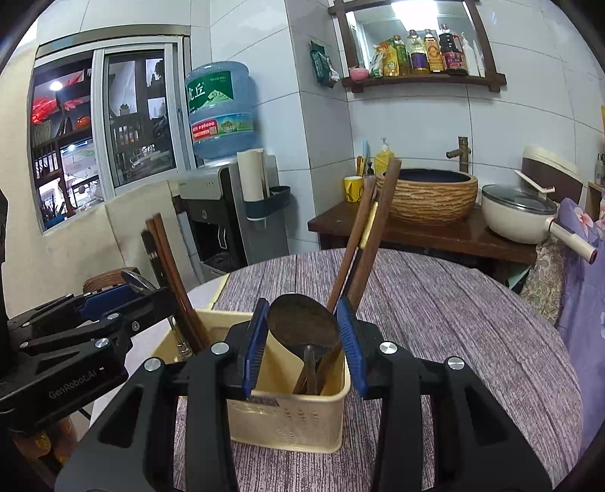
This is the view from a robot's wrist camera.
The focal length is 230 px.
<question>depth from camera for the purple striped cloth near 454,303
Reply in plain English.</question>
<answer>The purple striped cloth near 454,303 sits about 34.1 cm away.</answer>
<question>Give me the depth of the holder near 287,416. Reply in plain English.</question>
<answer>Approximately 12.3 cm.</answer>
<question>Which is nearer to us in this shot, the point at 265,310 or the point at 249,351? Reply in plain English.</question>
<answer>Should be the point at 249,351.</answer>
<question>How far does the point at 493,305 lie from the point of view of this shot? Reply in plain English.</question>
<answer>30.4 cm or so.</answer>
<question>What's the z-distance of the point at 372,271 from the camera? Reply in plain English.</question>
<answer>About 47.8 cm from the camera.</answer>
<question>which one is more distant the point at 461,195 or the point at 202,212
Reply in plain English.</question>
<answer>The point at 202,212 sits farther back.</answer>
